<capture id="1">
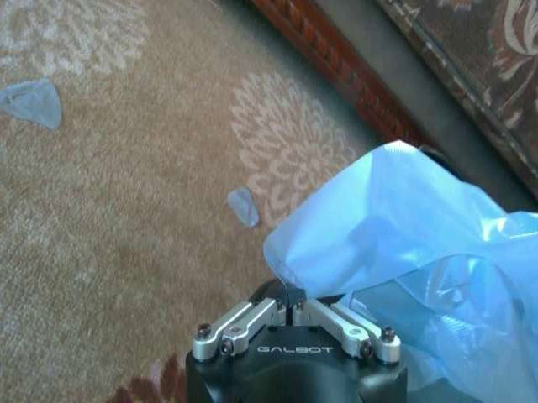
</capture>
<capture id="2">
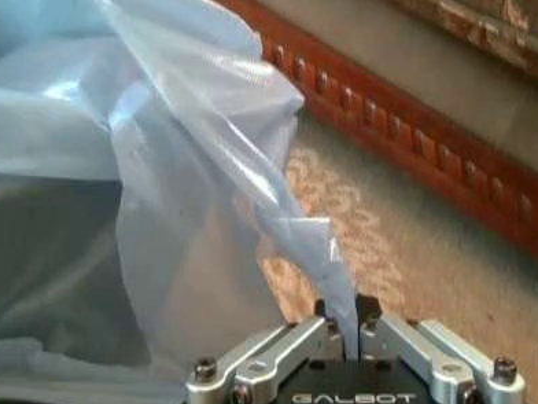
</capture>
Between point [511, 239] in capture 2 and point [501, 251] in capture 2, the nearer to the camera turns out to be point [511, 239] in capture 2.
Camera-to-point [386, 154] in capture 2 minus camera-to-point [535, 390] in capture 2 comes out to 11.2 cm.
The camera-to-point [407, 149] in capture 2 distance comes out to 62.7 cm.
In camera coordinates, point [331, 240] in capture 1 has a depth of 18.2 cm.
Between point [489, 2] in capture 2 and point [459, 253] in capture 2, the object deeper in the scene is point [459, 253] in capture 2.
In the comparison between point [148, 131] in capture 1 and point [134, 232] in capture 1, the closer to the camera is point [134, 232] in capture 1.
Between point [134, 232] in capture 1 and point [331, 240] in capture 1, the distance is 25.2 cm.
